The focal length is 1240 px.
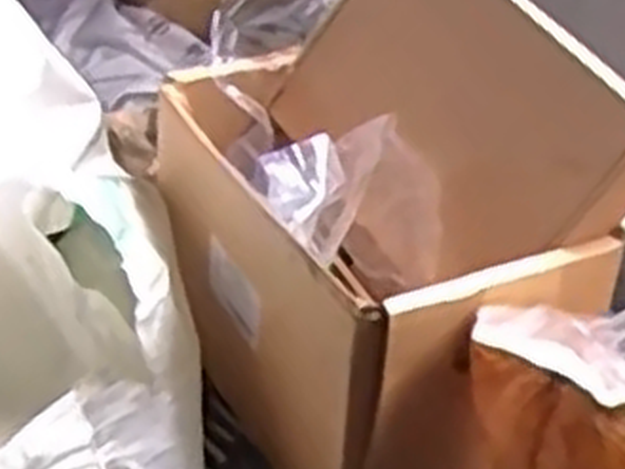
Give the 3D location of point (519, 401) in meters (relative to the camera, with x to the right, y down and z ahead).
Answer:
(0.117, 0.094, 0.712)

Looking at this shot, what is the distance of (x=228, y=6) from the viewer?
0.958m

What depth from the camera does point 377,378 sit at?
0.708 meters

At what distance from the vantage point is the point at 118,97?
140.9 cm

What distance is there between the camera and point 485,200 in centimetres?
79.0

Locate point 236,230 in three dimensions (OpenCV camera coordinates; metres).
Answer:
(-0.051, -0.003, 0.825)

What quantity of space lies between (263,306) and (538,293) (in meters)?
0.177

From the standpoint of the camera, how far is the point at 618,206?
2.497 feet

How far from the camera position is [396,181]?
0.825 m

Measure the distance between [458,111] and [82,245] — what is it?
38.5cm

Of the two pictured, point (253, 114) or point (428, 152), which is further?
point (253, 114)

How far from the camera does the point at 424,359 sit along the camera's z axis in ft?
2.362

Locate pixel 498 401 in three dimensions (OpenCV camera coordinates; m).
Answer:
(0.106, 0.095, 0.718)

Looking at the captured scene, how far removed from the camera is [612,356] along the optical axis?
2.197 ft

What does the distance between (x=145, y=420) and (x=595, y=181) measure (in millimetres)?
320

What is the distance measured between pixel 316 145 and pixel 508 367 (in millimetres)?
193

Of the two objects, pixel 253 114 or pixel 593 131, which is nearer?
pixel 593 131

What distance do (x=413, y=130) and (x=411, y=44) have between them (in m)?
0.070

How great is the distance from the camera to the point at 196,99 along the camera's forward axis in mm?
911

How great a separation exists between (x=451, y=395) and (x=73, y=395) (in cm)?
24.1
